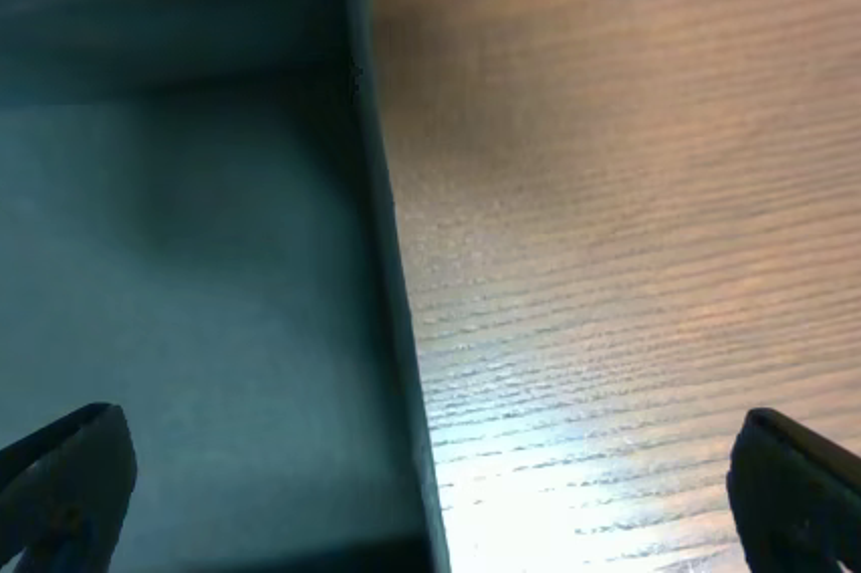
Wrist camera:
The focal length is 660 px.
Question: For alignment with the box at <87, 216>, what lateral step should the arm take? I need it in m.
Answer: It comes to 0.097 meters to the left.

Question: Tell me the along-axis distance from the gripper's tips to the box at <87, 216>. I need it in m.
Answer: 0.096 meters from the fingertips.

